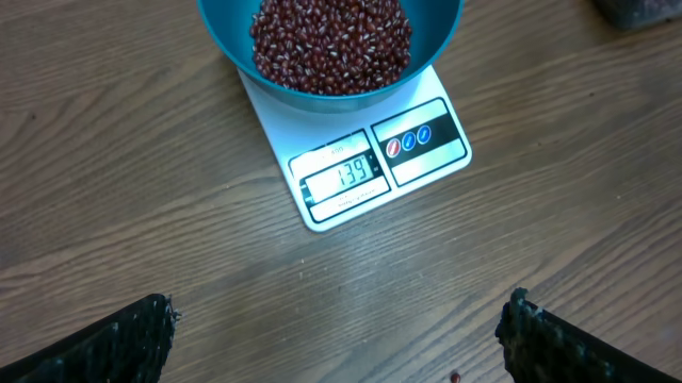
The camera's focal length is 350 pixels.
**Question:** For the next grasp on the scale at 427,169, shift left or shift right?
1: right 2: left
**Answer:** 1

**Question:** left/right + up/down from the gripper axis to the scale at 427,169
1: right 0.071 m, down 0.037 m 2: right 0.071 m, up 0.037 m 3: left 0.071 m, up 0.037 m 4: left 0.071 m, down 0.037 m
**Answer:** 1

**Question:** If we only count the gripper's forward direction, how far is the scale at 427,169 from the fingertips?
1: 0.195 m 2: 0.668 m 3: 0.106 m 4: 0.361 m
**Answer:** 1

